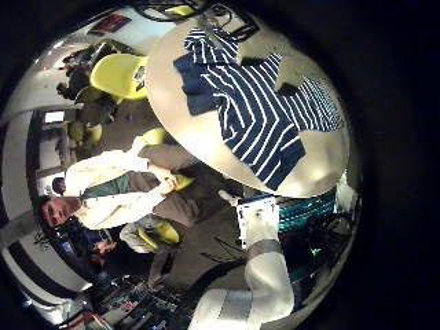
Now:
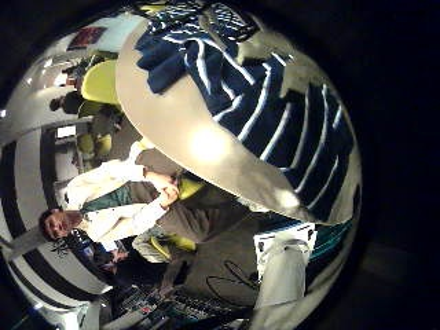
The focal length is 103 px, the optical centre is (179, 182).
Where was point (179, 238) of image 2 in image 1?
[164, 230]
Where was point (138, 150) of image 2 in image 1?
[140, 144]
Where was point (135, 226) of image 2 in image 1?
[132, 213]
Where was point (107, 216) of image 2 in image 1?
[106, 203]
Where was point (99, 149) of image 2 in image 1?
[88, 138]
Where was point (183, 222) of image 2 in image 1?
[178, 208]
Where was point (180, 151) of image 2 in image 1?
[201, 152]
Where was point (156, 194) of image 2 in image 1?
[153, 184]
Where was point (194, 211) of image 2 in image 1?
[187, 200]
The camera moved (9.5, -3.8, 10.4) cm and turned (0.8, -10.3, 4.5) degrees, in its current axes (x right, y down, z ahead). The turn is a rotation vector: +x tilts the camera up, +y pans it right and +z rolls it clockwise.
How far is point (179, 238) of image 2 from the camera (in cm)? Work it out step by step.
In image 1: (164, 230)
Lens distortion: small
With the camera's turn undone = (164, 230) rotated by (-0.8, 10.3, -4.5) degrees = (186, 232)
Disparity in x = 186 - 179 = 7 px, too small to triangulate
Depth ~ 129.8 cm
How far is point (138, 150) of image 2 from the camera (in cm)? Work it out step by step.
In image 1: (140, 144)
Lens distortion: small
With the camera's turn undone = (140, 144) rotated by (-0.8, 10.3, -4.5) degrees = (158, 150)
Disparity in x = 158 - 138 = 20 px
Pixels from centre = 158 - 179 = -21 px
Depth = (focal length * move right - pixels from centre * move ahead) / disparity = (103 * 9.5 - (-21) * 10.4) / 20 = (978.5 - (-218.4)) / 20 = 1196.9 / 20 = 59.8 cm
